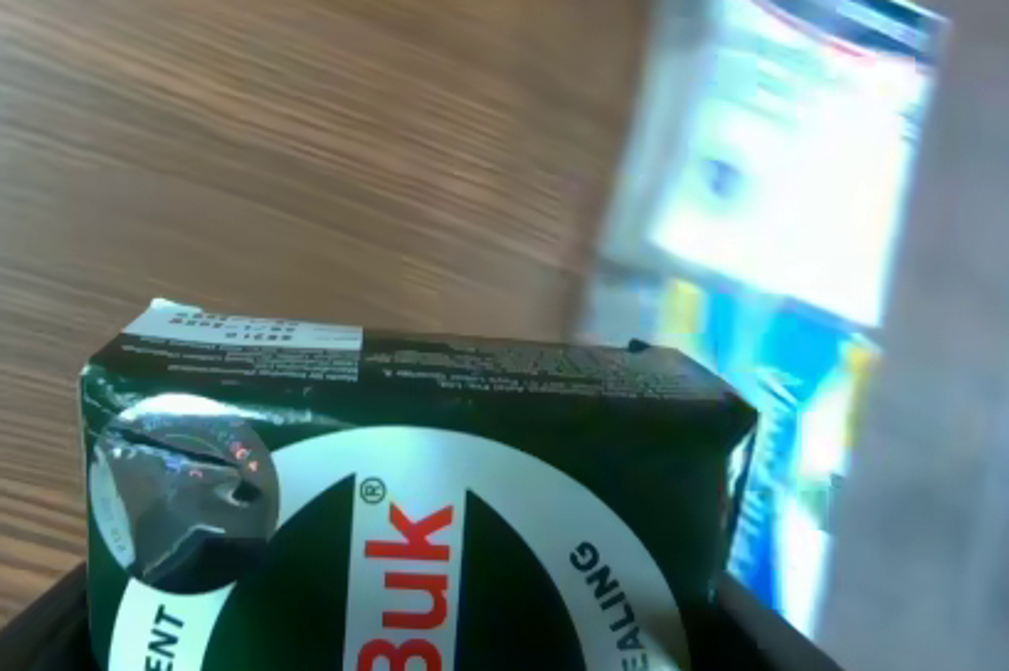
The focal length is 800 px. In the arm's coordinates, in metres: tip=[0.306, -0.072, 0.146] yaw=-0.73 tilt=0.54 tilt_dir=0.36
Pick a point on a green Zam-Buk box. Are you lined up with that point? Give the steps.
Green Zam-Buk box: at (410, 516)
Going straight down, the gripper lands at: (396, 588)
Offset right in the picture ≈ -0.006 m
Offset up in the picture ≈ 0.015 m
Picture right, in the arm's axes = (cos(yaw), sin(yaw)) = (cos(-0.73), sin(-0.73)) = (0.745, -0.667)
Picture up, in the arm's axes = (-sin(yaw), cos(yaw)) = (0.667, 0.745)
Move = offset right × picture right + offset up × picture up = -0.006 × (0.745, -0.667) + 0.015 × (0.667, 0.745) = (0.006, 0.015) m
New position = tip + move = (0.306, -0.072) + (0.006, 0.015) = (0.312, -0.057) m
Distance to move = √(0.006² + 0.015²) = 0.016 m
Lined up (within 0.02 m)? 0.016 < 0.02, so yes
